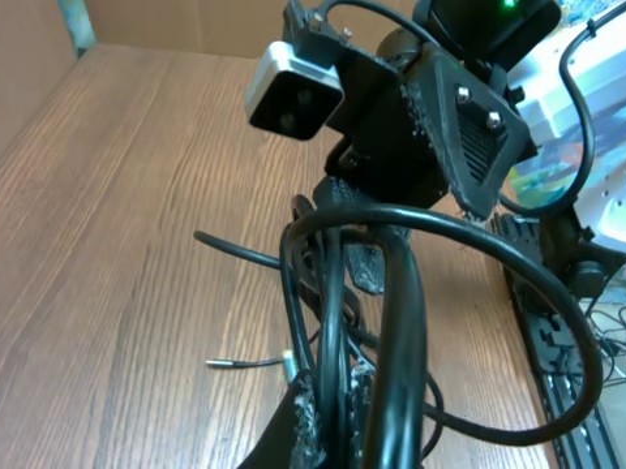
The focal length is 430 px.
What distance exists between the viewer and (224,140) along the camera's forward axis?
2.348ft

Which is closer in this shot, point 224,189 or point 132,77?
point 224,189

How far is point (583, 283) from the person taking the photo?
0.422 meters

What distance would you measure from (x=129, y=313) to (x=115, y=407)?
10.7 cm

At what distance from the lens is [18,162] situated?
65.2 cm

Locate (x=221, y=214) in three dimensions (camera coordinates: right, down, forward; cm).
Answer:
(-12.9, -2.9, 61.4)

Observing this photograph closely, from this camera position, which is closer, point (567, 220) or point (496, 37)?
point (496, 37)

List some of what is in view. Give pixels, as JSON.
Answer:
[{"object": "cables", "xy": [391, 300]}]

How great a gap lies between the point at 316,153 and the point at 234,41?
338 millimetres

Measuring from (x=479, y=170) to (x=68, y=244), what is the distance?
54.8 cm

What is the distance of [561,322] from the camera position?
496 millimetres

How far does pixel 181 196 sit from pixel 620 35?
54.2 cm

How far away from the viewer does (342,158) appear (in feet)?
0.839

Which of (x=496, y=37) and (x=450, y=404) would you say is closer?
(x=496, y=37)

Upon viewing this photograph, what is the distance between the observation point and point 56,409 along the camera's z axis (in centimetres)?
43.9

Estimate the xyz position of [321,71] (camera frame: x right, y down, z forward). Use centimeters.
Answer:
(0.5, -8.0, 20.8)

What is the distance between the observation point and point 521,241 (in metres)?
0.582

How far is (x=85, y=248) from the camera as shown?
56.4 cm
